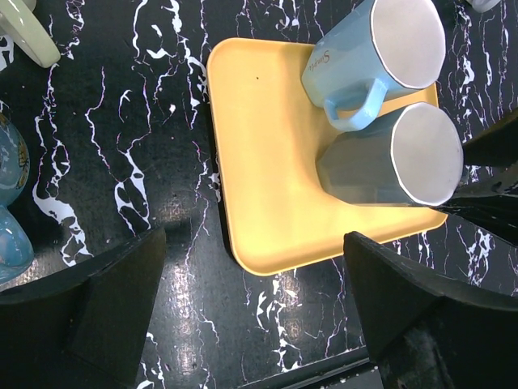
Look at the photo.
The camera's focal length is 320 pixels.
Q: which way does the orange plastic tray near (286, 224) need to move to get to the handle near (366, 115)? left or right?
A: Right.
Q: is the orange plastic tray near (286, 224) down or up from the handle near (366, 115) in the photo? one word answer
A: Down.
